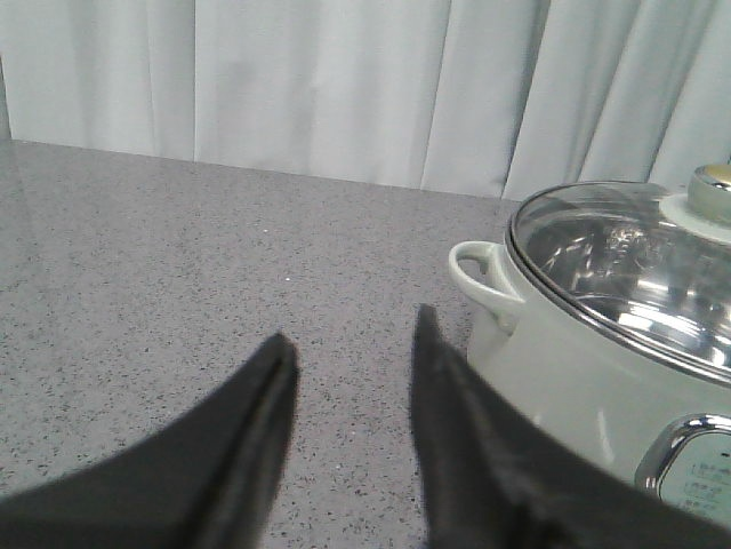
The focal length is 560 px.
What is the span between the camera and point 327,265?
58.2cm

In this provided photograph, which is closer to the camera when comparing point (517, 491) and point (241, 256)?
point (517, 491)

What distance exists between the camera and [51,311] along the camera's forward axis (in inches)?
18.42

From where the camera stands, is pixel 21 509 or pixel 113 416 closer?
pixel 21 509

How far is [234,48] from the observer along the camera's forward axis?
0.715 meters

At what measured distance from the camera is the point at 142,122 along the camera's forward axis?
773mm

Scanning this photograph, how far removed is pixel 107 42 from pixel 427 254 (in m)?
0.489

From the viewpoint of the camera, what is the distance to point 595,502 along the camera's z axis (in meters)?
0.067

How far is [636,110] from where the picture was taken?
2.394 feet

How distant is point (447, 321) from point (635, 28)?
441mm

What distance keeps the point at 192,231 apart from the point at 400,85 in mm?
322

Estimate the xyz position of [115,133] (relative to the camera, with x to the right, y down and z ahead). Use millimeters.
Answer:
(-348, -161, 783)

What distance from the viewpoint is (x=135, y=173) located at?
742mm

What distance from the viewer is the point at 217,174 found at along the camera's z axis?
2.522 feet

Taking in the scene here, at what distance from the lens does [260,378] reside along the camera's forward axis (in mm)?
101

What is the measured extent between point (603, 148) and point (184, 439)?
772 millimetres

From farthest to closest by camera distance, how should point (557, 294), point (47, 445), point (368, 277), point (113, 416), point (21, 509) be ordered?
1. point (368, 277)
2. point (113, 416)
3. point (47, 445)
4. point (557, 294)
5. point (21, 509)

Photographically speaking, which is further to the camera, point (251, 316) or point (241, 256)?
point (241, 256)

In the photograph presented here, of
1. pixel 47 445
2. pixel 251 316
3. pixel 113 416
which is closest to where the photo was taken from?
pixel 47 445

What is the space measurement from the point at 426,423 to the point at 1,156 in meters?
0.819

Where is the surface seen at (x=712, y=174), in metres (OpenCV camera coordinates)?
(0.200, -0.043, 0.327)

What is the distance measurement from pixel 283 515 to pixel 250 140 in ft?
1.824

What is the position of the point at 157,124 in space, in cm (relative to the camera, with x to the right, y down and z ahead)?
(-28.7, -17.1, 77.2)
